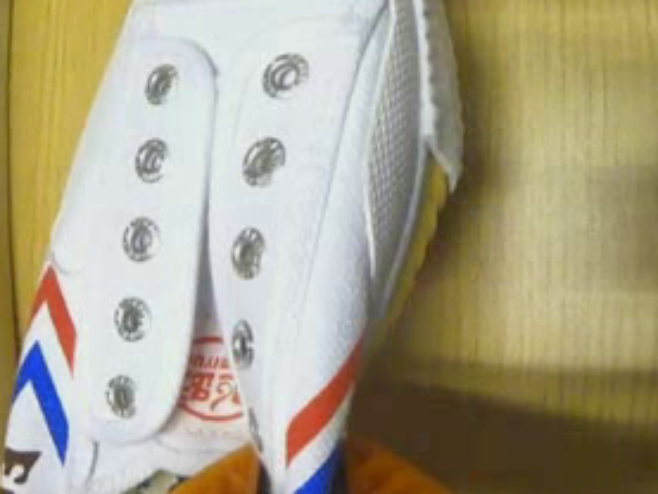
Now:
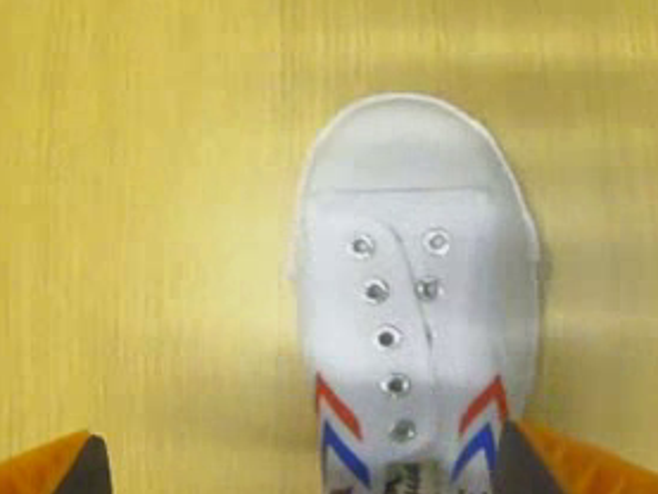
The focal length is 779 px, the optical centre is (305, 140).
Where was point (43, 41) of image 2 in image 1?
out of view
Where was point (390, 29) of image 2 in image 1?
out of view
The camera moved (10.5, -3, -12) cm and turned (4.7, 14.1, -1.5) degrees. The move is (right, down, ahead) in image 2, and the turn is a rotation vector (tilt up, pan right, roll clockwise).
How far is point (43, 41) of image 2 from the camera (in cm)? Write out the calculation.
Match in image 1: out of view, so can't triangulate
Estimated depth ~ 35.6 cm
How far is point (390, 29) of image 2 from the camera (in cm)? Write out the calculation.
Match in image 1: out of view, so can't triangulate
Estimated depth ~ 32.5 cm
